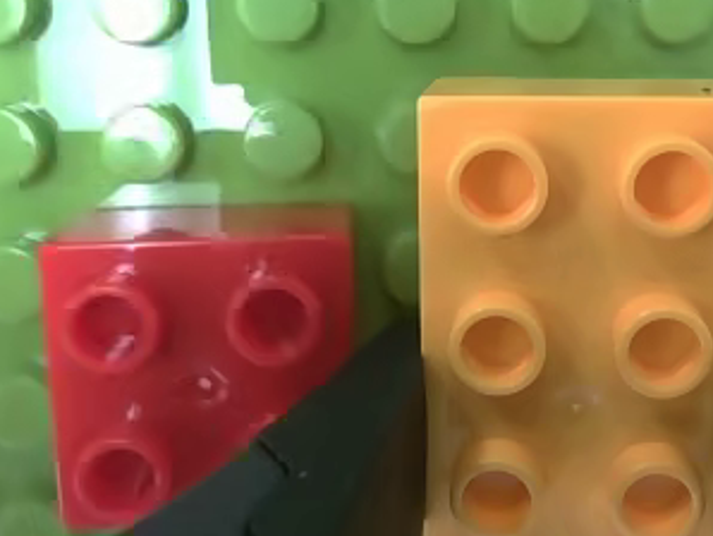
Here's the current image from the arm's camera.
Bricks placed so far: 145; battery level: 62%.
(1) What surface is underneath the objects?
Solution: A green studded baseplate
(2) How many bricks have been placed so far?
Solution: 145 bricks have been placed so far.
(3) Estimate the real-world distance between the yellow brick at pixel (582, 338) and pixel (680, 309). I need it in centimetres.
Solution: 1.0 cm
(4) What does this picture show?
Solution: A close-up from above shows a red toy brick and a light orange toy brick over a green studded baseplate, with a dark gripper part between them.
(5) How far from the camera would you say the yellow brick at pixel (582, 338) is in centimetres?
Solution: 9.5 cm
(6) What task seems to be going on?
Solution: Handling or placing toy building bricks
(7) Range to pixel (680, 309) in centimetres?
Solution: 8.9 cm
